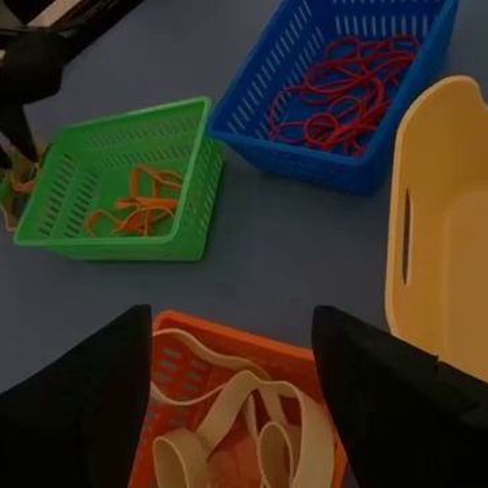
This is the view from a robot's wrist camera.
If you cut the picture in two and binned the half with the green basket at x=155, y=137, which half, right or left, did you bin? left
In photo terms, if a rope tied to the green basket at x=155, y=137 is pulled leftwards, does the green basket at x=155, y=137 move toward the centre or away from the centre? away from the centre
